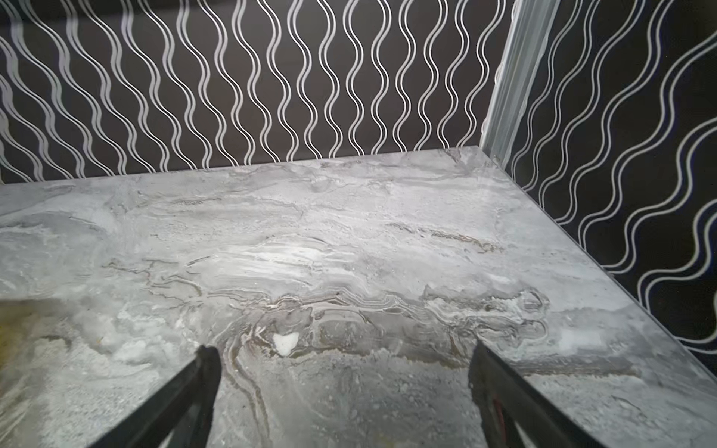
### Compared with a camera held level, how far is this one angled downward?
About 40 degrees.

